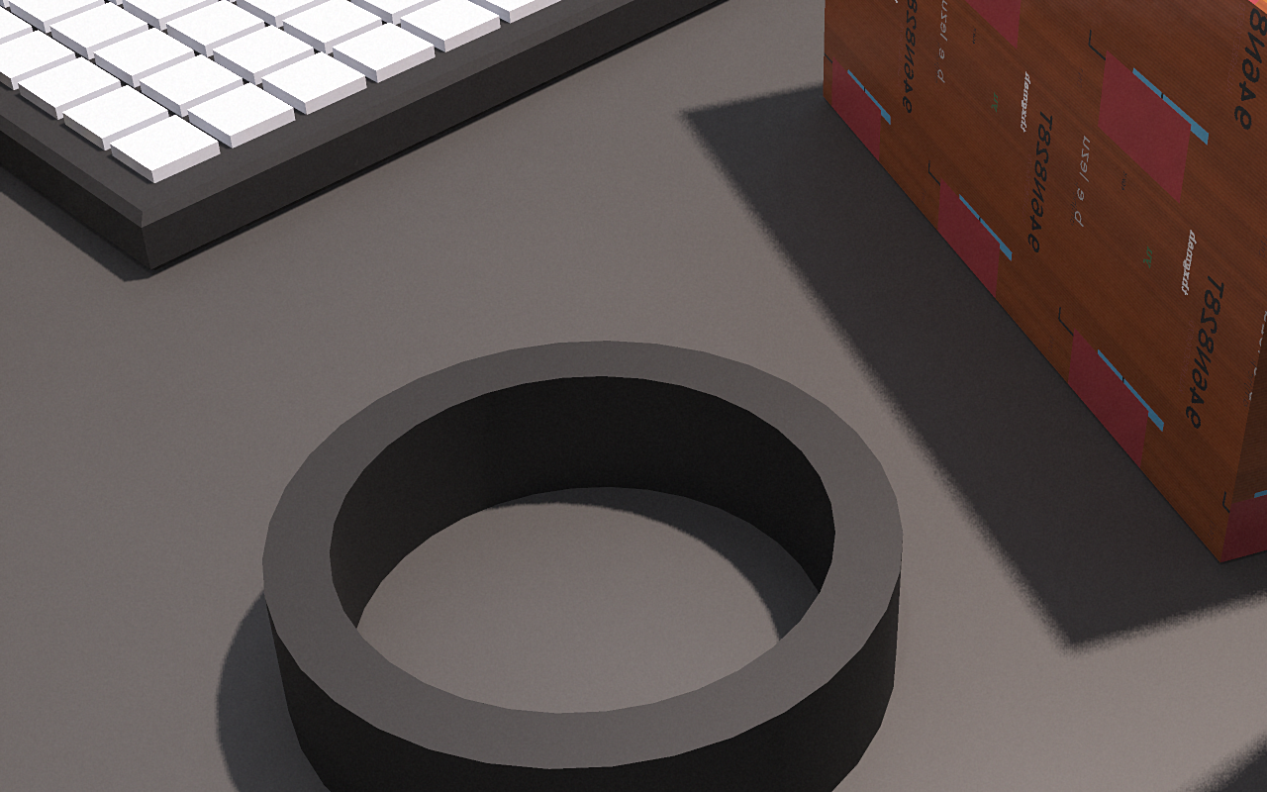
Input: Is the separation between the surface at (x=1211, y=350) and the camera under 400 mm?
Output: Yes.
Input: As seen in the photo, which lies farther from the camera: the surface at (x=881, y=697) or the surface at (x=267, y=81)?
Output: surface at (x=267, y=81)
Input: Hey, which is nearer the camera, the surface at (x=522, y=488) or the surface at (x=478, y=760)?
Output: surface at (x=478, y=760)
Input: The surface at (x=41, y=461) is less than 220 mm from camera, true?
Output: No.
